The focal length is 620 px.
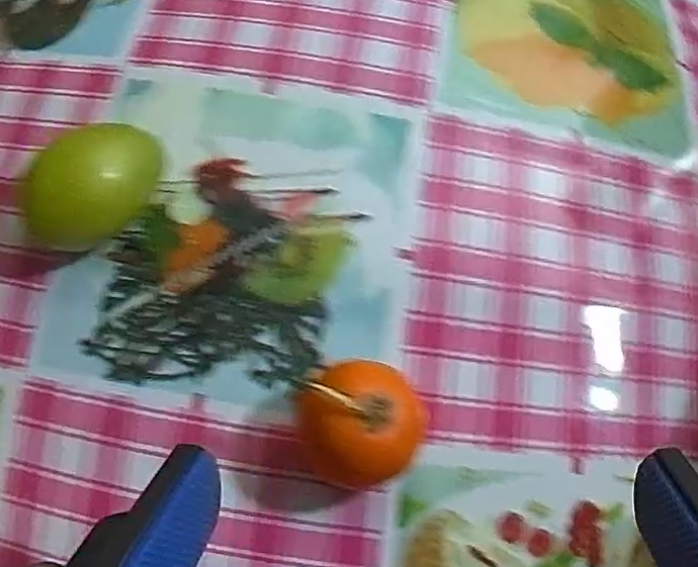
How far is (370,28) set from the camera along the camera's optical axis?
0.24 m

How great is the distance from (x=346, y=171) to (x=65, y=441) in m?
0.13

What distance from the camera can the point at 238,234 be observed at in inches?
8.24

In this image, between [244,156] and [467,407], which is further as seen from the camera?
[244,156]

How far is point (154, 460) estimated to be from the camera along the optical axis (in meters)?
0.18

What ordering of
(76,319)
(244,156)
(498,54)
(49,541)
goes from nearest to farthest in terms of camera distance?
1. (49,541)
2. (76,319)
3. (244,156)
4. (498,54)

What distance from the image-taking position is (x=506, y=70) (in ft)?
0.79

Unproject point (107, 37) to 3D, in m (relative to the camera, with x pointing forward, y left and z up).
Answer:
(0.233, 0.104, 0.102)

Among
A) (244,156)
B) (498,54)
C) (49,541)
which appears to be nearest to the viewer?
(49,541)

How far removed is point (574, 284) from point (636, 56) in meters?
0.13

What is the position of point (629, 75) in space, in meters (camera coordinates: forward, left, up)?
(0.249, -0.125, 0.095)

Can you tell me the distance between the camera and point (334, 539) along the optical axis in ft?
0.58

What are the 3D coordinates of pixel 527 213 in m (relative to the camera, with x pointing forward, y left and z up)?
(0.220, -0.065, 0.026)

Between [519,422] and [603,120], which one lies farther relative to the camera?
[603,120]

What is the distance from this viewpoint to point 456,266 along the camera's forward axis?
8.28 inches

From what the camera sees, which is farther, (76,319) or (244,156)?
(244,156)

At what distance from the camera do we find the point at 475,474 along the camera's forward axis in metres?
0.19

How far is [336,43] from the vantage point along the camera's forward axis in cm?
23.9

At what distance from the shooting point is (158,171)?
19.7 cm

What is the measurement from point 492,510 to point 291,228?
0.374 feet

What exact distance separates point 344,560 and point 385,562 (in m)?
0.01

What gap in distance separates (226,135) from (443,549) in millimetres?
161

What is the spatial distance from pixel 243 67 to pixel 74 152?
0.273 ft
